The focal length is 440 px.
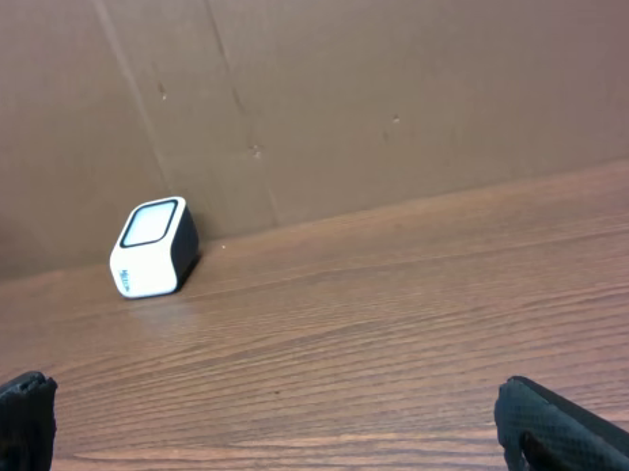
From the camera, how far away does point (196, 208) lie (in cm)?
66.0

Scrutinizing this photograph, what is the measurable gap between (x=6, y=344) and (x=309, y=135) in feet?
1.579

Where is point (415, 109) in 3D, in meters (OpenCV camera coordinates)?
(0.127, -0.161, 0.568)

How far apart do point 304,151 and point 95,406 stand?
39.4 centimetres

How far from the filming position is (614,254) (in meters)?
0.410

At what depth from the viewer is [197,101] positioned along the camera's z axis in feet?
1.927

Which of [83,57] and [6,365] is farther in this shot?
[83,57]

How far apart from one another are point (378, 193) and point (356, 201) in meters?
0.032

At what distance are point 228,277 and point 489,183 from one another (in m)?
0.366

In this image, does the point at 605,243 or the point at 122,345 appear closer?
the point at 605,243

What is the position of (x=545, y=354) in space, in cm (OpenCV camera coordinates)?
(16.6, 8.6, 32.6)

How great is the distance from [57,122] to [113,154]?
0.091 metres

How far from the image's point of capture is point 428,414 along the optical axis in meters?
0.303

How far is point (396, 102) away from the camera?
56.7cm

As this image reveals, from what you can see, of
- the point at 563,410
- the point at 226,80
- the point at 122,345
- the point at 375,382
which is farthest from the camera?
the point at 226,80

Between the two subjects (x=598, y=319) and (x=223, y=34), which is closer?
(x=598, y=319)

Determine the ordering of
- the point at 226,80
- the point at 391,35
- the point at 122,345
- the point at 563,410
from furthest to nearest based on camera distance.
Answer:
1. the point at 226,80
2. the point at 391,35
3. the point at 122,345
4. the point at 563,410

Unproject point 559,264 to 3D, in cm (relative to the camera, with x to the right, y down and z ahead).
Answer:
(22.3, 2.6, 41.5)

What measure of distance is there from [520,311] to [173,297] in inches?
15.19

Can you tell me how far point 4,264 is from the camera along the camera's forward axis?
75.1 centimetres

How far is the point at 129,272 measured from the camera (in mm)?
543

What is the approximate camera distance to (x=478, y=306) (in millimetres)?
391

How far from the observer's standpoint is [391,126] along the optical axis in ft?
1.904
